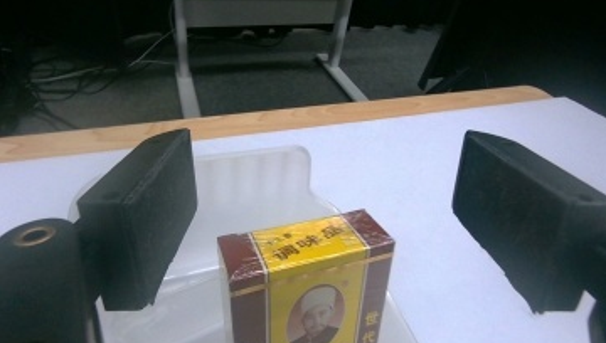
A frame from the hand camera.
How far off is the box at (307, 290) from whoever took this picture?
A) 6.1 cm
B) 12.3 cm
B) 12.3 cm
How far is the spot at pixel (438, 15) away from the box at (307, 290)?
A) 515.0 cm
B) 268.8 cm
B) 268.8 cm
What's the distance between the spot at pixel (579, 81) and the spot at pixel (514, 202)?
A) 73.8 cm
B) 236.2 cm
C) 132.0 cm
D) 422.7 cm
C) 132.0 cm
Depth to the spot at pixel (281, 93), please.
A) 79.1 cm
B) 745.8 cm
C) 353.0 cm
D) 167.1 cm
D) 167.1 cm
